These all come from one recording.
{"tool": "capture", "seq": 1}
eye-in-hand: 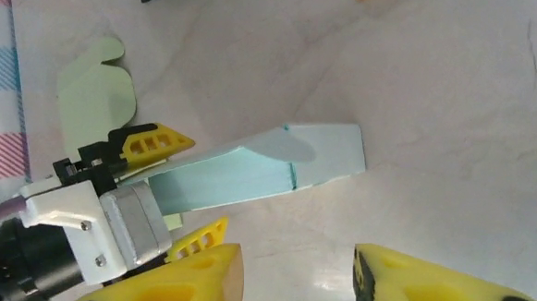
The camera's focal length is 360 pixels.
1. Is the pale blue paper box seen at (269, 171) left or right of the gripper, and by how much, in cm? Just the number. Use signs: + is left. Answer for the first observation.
+1.6
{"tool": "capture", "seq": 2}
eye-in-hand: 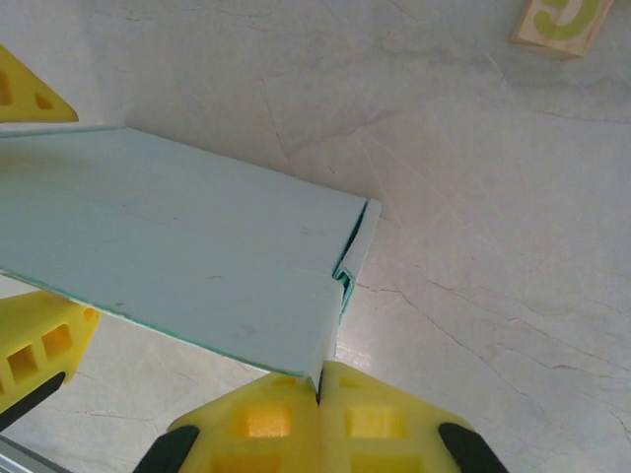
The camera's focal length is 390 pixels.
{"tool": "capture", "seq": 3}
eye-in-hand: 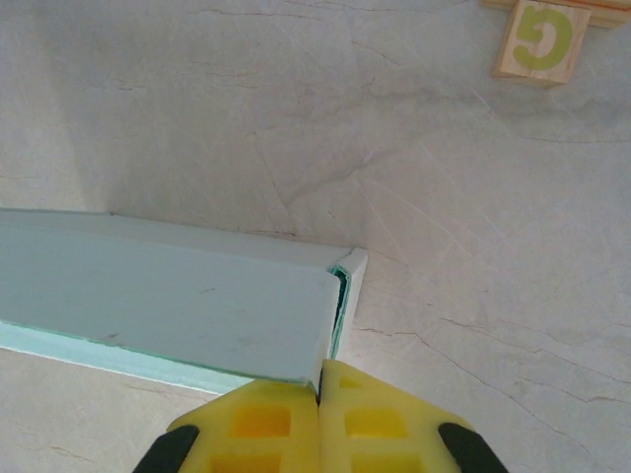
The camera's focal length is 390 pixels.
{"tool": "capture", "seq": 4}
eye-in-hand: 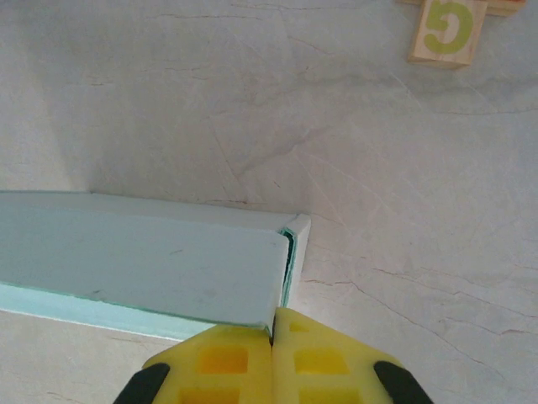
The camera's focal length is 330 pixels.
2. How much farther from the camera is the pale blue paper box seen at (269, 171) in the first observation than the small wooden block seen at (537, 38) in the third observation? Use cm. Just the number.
6.4
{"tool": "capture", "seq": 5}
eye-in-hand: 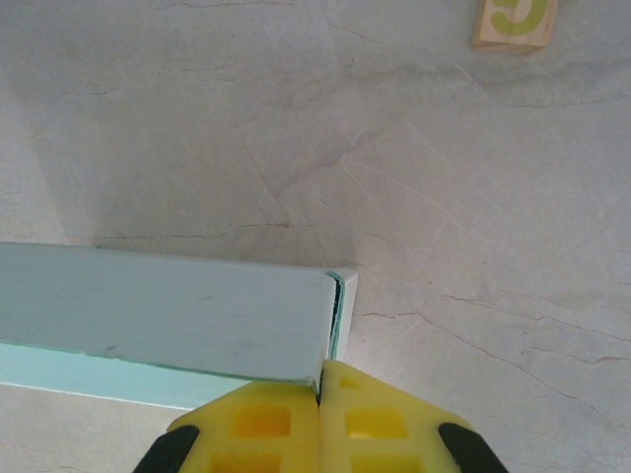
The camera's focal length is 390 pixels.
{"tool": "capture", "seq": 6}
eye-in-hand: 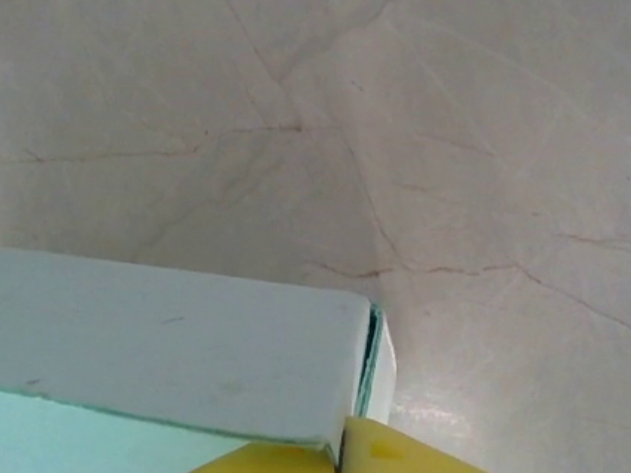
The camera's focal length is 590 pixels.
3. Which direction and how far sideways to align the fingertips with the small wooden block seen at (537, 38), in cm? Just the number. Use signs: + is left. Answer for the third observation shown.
-9.5
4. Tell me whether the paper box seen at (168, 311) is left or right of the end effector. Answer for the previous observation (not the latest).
left
